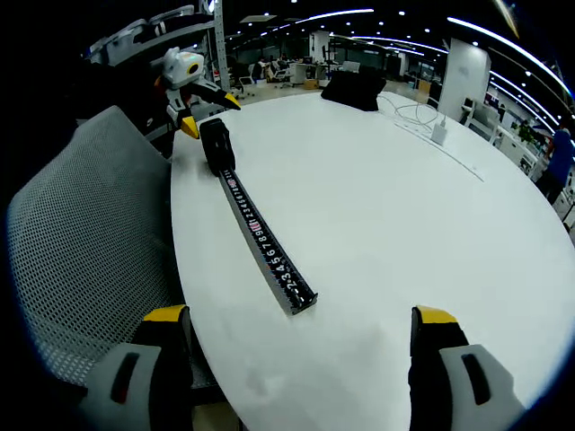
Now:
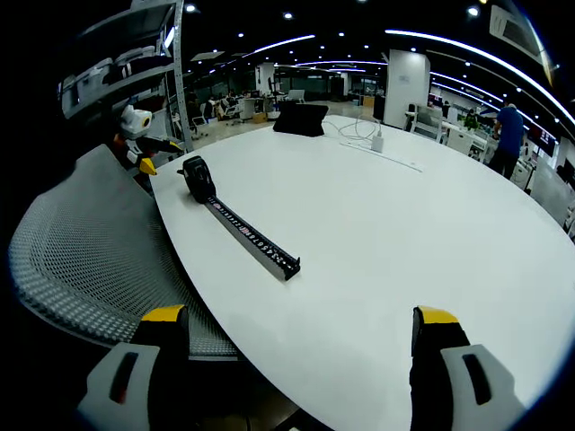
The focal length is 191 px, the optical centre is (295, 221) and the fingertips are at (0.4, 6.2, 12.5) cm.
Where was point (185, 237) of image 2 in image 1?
[188, 217]
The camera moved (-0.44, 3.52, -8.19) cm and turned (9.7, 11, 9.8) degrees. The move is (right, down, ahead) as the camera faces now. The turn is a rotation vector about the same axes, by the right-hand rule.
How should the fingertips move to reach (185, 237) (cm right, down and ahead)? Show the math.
In image 1: (188, 217)
Lens distortion: large, but it mostly cancels out here
Without the rotation = (188, 217) rotated by (-9.7, -11, -9.8) degrees = (134, 276)
Disparity in x = 134 - 185 = -51 px
Pixels from centre = 134 - 295 = -161 px
Depth = (focal length · move right - pixels from centre · move ahead) / disparity = (191 · (-0.44) - (-161) · (-8.19)) / (-51) = (-84.04 - 1318.59) / (-51) = -1402.63 / (-51) = 27.5 cm
Right of the camera ≈ -17.9 cm
Down from the camera ≈ 2.7 cm
Offset = (right, down, depth) - fingertips = (-17.9, 2.7, 27.5) - (0.4, 6.2, 12.5) = (-18.3, -3.5, 15.0) cm
Between the fingers? no
